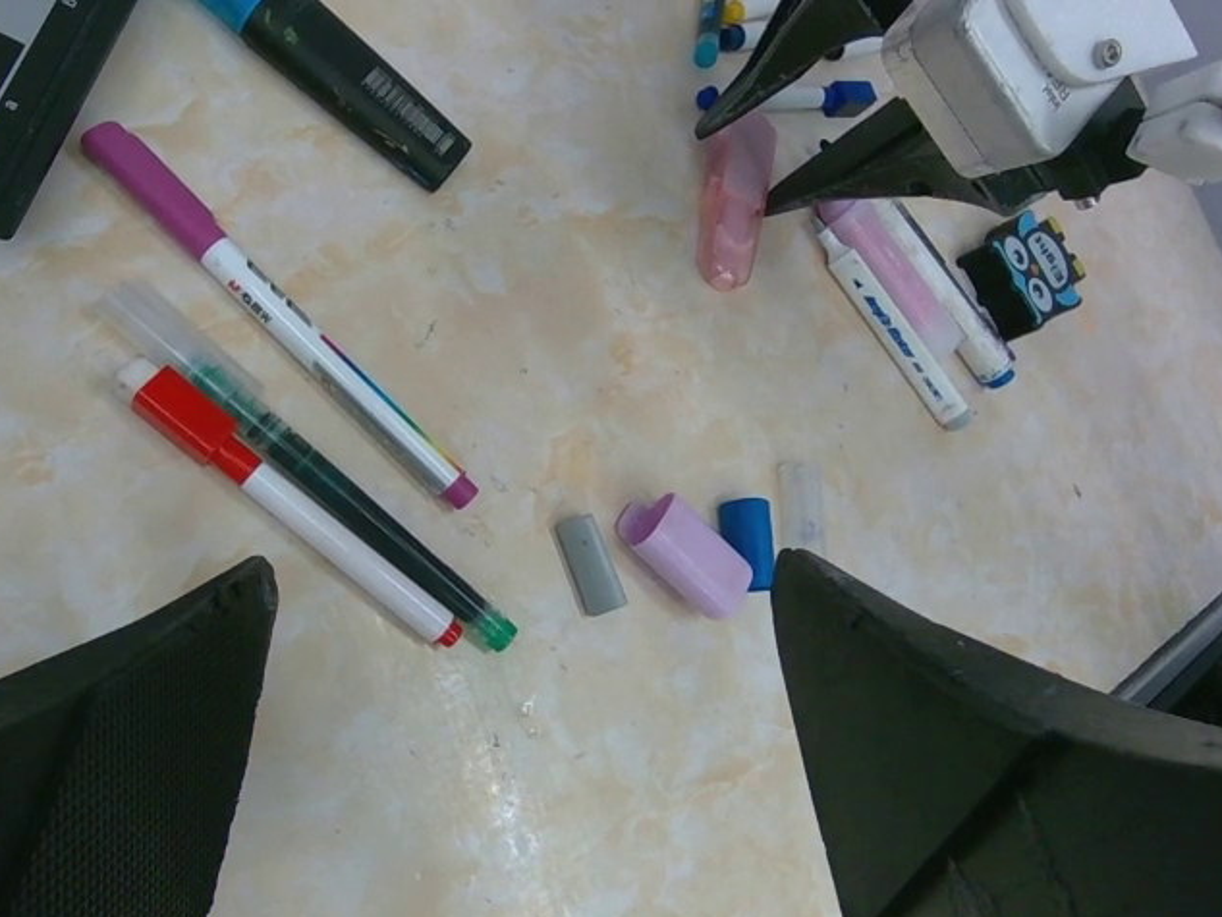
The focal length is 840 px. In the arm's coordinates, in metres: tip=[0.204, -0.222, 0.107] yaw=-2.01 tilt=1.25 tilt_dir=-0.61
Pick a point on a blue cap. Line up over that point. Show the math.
Blue cap: pixel (746, 512)
Spot straight below the gripper: (371, 637)
Error right in the image ≈ 0.125 m
Error up in the image ≈ 0.048 m
Image right, in the arm's axes = (cos(yaw), sin(yaw)) = (cos(-2.01), sin(-2.01)) = (-0.425, -0.905)
Image up, in the arm's axes = (-sin(yaw), cos(yaw)) = (0.905, -0.425)
Move = error right × image right + error up × image up = 0.125 × (-0.425, -0.905) + 0.048 × (0.905, -0.425) = (-0.010, -0.134) m
Target = tip + move = (0.204, -0.222) + (-0.010, -0.134) = (0.194, -0.356) m
Length of the move = √((-0.010)² + (-0.134)²) = 0.134 m
Lined up already (within 0.02 m)? 0.134 ≥ 0.02, so no
